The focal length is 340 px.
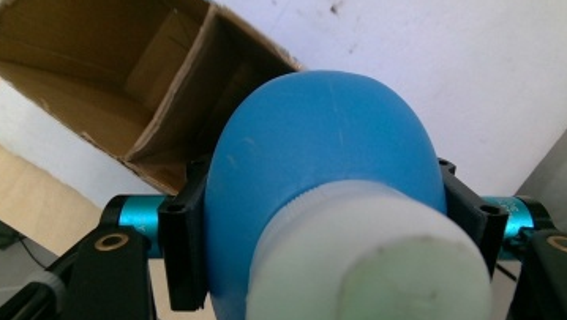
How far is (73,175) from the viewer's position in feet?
1.204

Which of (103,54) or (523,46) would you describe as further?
(523,46)

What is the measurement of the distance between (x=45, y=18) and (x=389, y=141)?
236 mm

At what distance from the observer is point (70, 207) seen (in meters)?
0.382

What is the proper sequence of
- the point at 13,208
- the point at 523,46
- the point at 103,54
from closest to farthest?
the point at 103,54, the point at 523,46, the point at 13,208

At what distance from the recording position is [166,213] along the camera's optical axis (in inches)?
3.13

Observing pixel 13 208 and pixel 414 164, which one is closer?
pixel 414 164

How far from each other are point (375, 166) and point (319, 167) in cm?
1.3

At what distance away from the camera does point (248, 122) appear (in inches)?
3.47

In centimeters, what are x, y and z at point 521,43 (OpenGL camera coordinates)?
(23.0, 11.3, -33.0)

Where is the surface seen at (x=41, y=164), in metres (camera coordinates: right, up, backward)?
(-0.261, -0.005, -0.369)

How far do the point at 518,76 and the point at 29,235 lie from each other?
0.551 metres

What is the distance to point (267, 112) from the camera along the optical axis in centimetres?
8.7

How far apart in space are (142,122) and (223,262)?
0.785 feet

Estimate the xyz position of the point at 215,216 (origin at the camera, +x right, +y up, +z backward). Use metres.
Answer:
(-0.017, -0.014, -0.085)

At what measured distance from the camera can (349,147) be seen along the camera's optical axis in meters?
0.080

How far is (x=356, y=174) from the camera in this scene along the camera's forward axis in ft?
0.252

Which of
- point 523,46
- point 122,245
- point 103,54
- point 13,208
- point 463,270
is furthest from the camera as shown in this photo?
point 13,208

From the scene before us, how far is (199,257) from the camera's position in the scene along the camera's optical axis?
3.40 inches

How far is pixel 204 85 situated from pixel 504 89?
28.9cm

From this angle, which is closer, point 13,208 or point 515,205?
point 515,205

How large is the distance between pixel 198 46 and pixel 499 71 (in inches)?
11.81

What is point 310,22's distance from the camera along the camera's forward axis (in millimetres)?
334
